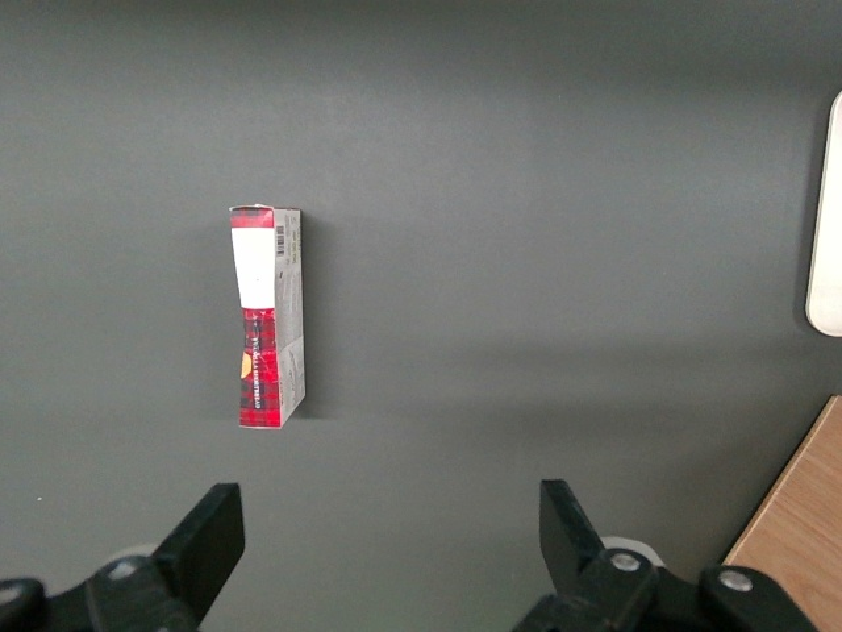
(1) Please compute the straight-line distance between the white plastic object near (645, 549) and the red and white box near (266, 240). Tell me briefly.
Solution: Roughly 56.1 centimeters in a straight line.
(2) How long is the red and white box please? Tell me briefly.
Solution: It measures roughly 20.6 centimeters.
